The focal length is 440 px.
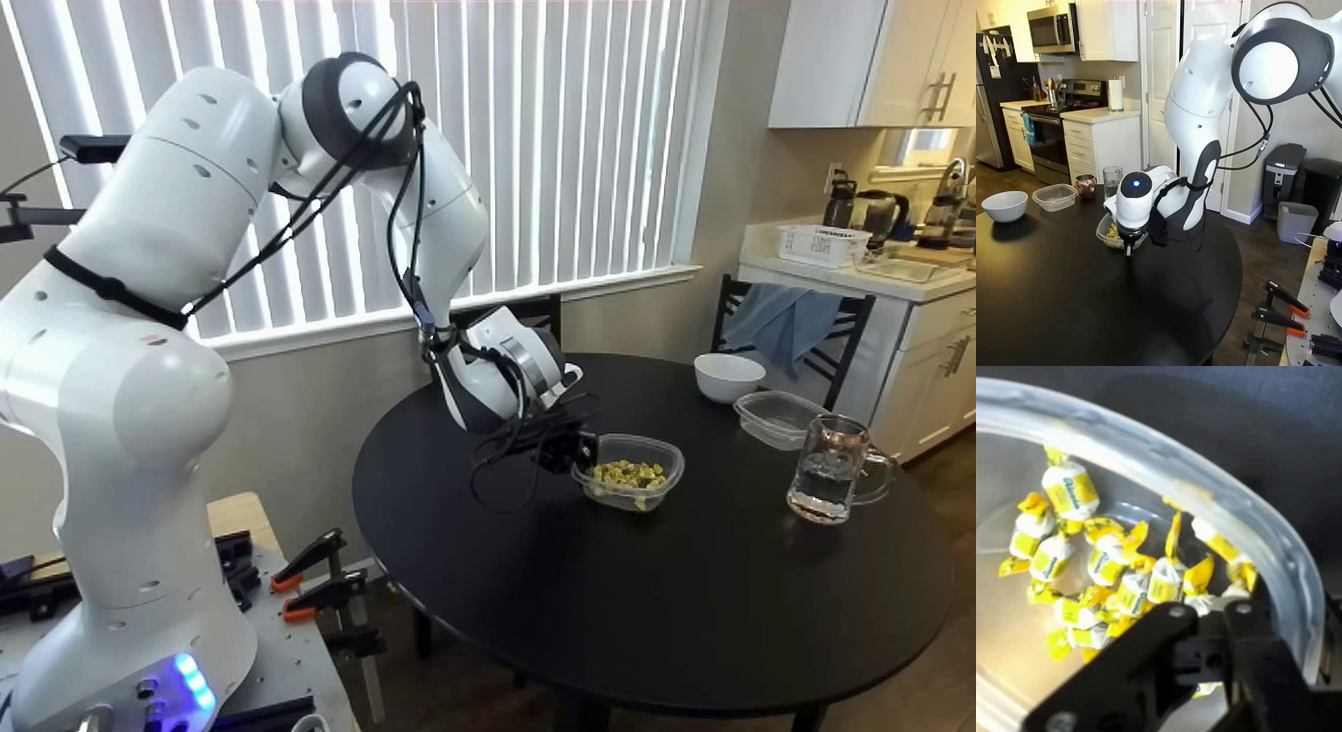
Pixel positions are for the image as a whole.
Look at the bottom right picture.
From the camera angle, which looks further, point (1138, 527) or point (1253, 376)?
point (1138, 527)

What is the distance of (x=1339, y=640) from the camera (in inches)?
4.77

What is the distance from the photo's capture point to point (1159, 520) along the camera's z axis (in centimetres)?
19.8

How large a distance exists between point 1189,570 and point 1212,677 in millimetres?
69

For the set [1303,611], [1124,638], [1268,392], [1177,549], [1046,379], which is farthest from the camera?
[1046,379]

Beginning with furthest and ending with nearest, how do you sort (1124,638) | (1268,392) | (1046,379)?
1. (1046,379)
2. (1268,392)
3. (1124,638)

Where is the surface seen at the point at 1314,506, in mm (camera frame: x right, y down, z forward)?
(60, -16, 166)

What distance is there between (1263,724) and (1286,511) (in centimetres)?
11.5

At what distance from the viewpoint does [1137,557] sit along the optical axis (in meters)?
0.20

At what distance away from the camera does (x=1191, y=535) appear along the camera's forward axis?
7.44 inches

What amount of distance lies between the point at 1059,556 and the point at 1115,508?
0.04 meters

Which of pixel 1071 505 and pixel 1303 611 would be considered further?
pixel 1071 505

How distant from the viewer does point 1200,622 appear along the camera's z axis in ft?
0.41

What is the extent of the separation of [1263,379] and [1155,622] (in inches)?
3.83

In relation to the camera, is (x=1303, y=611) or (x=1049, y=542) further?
(x=1049, y=542)

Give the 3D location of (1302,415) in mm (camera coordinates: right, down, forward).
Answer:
(51, -48, 154)

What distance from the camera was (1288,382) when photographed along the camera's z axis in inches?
5.99

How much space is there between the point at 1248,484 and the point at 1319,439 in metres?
0.03

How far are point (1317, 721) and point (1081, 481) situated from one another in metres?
0.14

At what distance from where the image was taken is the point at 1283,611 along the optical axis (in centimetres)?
13.4

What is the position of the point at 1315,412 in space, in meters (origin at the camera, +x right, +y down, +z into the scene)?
(0.055, -0.048, 0.151)

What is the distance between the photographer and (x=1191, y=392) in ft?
0.58

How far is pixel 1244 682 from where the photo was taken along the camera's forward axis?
0.09 metres
